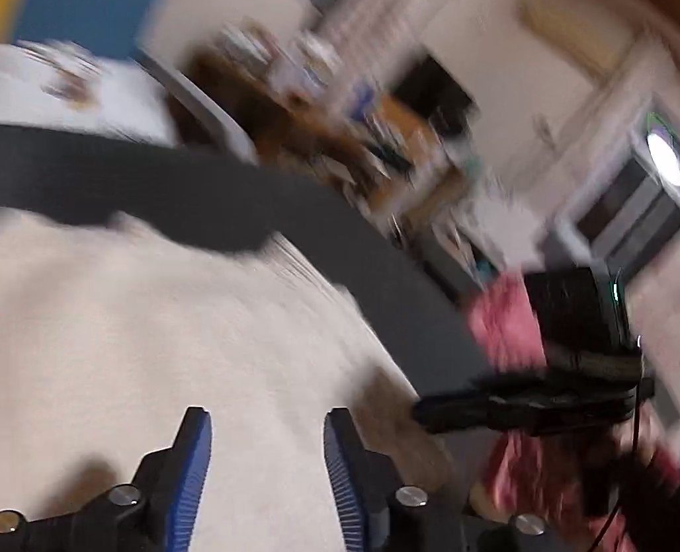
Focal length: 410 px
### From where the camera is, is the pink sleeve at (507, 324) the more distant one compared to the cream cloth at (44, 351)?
Yep.

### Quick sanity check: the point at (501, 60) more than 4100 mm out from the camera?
Nope.

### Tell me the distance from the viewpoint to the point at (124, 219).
Measured from the camera, the point at (124, 219) is 311 mm away.

